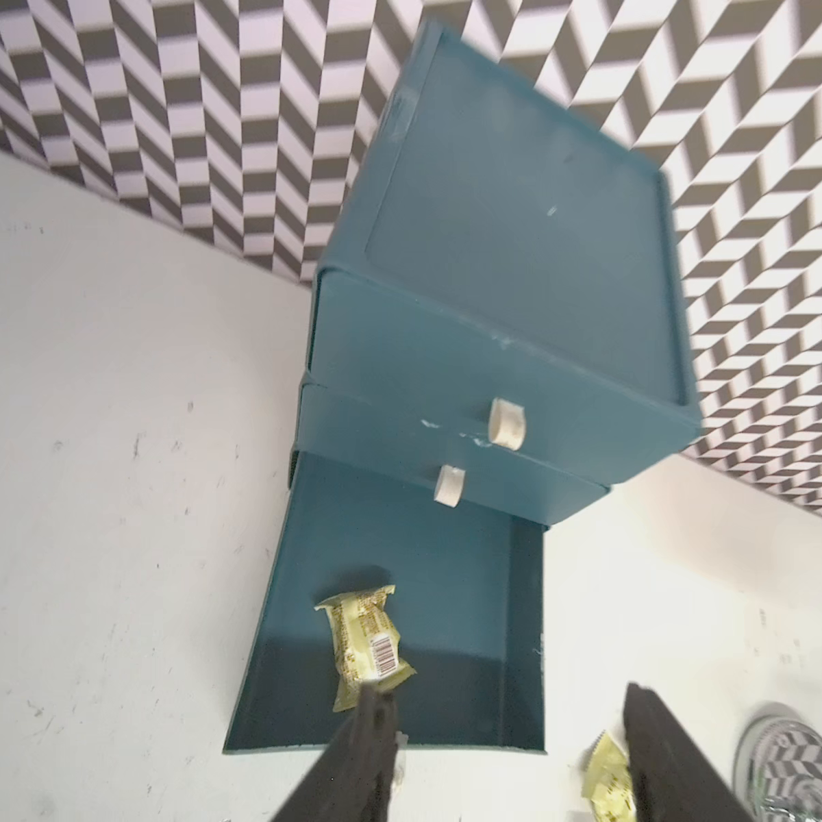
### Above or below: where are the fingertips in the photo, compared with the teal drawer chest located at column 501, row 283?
Below.

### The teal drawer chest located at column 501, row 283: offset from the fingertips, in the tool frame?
1.0 cm right; 5.2 cm up; 14.7 cm forward.

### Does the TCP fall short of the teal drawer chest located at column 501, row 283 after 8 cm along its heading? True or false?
True.

